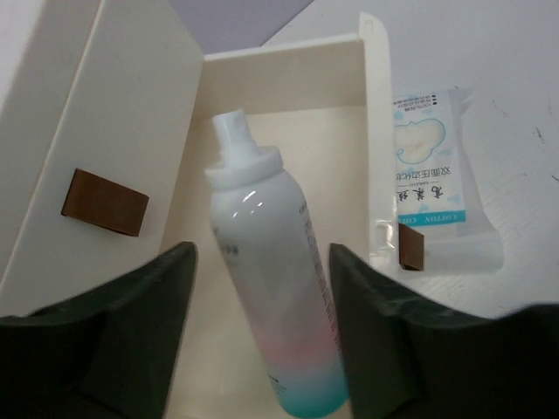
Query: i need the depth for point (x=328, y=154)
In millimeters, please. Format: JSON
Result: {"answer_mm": 249}
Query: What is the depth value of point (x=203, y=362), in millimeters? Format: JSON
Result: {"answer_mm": 229}
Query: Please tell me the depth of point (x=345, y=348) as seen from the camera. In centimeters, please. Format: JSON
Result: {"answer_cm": 12}
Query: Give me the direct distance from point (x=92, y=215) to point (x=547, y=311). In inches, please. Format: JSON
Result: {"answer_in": 6}
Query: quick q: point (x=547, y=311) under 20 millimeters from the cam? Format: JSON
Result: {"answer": false}
